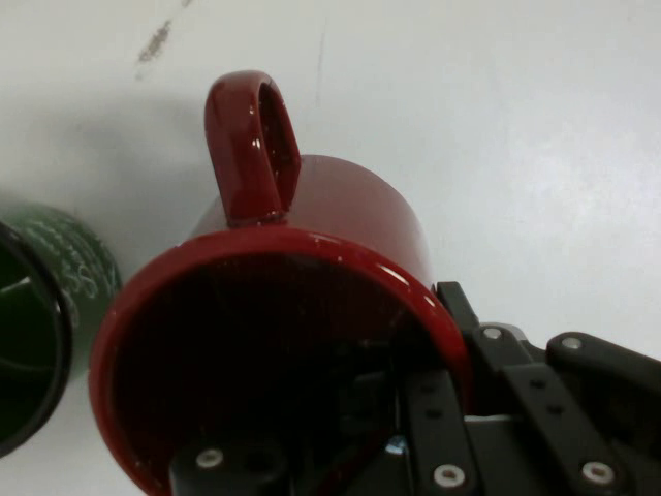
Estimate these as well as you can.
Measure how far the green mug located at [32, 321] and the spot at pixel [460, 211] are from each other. Roughly 19.9 centimetres
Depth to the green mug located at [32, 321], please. Roughly 28.3 centimetres
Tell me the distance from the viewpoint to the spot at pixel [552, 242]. Roughly 28.6 centimetres
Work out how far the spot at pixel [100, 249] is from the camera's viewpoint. Roughly 26.6 centimetres
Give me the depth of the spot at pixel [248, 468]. Roughly 10.5 centimetres
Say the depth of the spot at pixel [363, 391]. Roughly 13.7 centimetres
